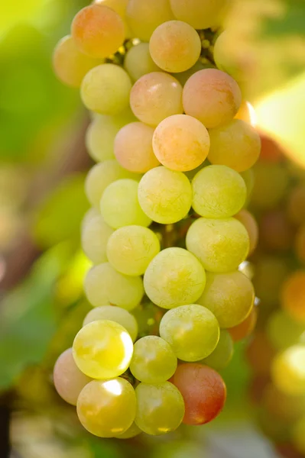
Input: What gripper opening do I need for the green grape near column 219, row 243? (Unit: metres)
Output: About 0.017 meters
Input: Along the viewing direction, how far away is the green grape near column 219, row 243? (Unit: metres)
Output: About 0.204 meters
